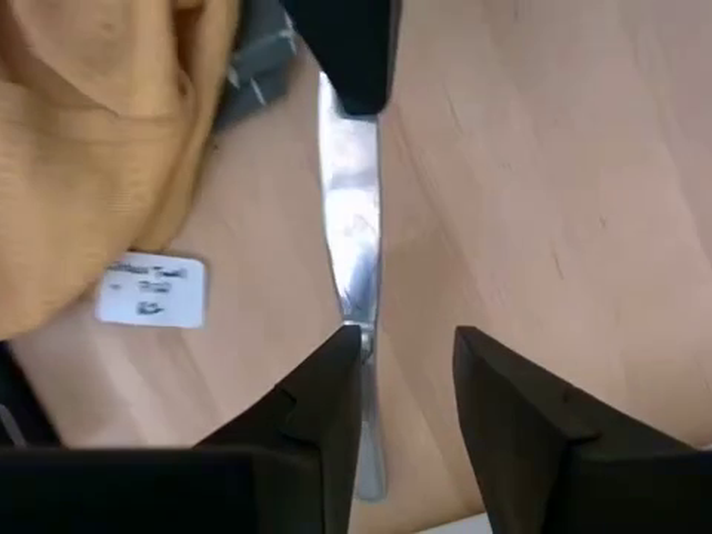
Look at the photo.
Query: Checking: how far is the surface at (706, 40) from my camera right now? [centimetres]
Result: 18.8
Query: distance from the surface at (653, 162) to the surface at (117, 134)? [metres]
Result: 0.221
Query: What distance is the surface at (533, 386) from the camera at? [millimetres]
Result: 75
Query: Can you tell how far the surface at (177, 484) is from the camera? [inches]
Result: 1.4
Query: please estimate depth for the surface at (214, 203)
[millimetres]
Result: 226
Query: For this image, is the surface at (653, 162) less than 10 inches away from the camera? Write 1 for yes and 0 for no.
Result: 1
